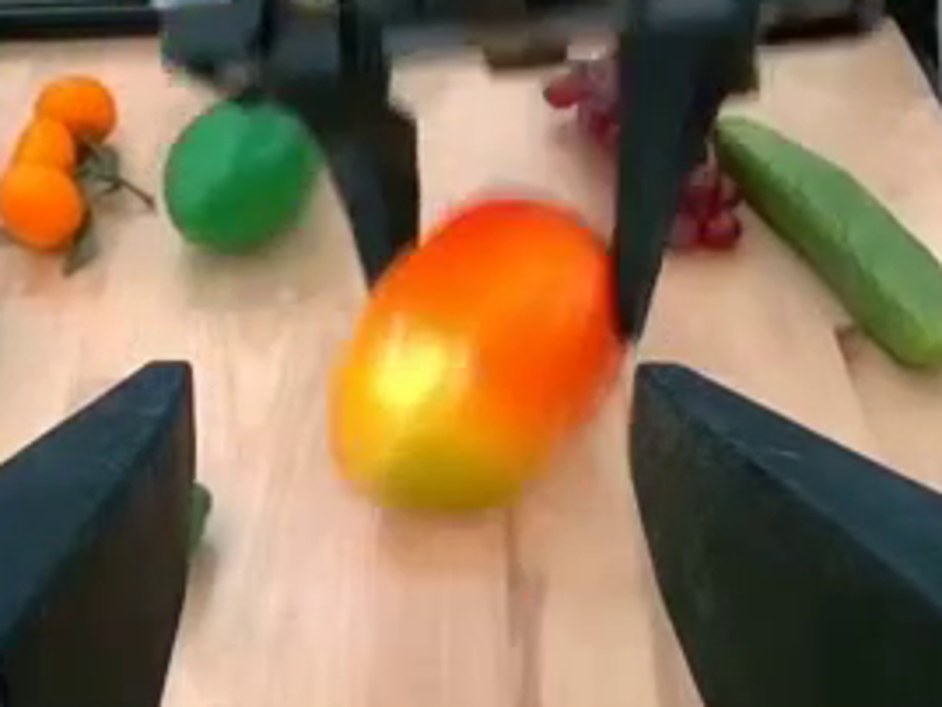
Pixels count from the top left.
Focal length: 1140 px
With only the camera's flash as light, would the cucumber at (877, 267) receive more flash light than the orange-yellow oval fruit at (481, 355)? No
To put the cucumber on the opposite side of the orange-yellow oval fruit at (481, 355) in the camera's view, should it be moved right or left? Left
If a detector's box for the orange-yellow oval fruit at (481, 355) landed squarely on the cucumber, is the box displaced to the right or left of where it belongs? Right
Under the rule 'ignore the orange-yellow oval fruit at (481, 355) unless it is the nearer of it and the cucumber to the lens', is the orange-yellow oval fruit at (481, 355) ignored? No
